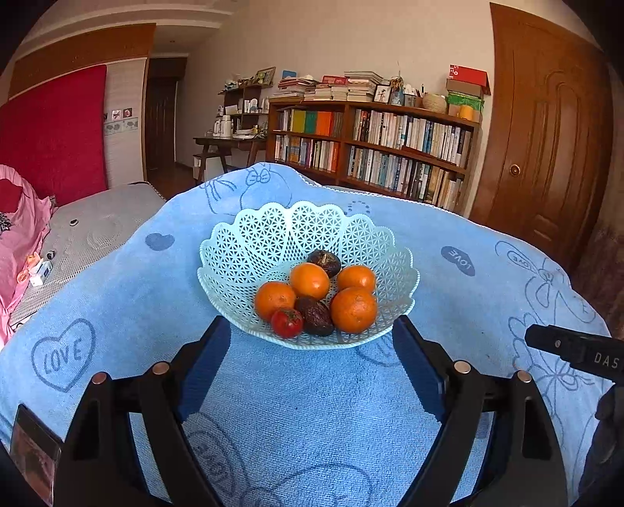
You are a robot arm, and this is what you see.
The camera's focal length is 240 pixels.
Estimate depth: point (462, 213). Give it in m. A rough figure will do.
about 1.17 m
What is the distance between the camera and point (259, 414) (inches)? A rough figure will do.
about 6 in
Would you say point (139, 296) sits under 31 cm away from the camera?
yes
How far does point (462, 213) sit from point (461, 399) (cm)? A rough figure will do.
about 143 cm
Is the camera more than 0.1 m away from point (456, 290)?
yes
